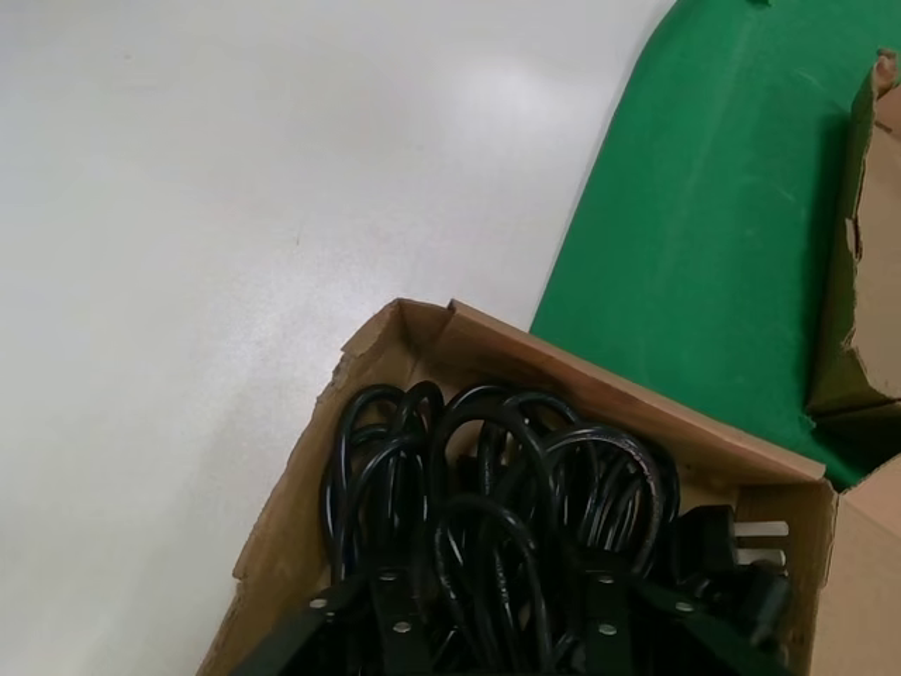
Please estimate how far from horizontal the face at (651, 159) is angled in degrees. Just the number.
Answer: 6
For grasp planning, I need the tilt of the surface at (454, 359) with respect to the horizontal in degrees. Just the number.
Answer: 83
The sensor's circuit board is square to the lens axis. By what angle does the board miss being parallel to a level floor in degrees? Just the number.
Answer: 21
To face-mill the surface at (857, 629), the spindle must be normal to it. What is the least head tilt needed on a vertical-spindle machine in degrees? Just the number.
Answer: 13
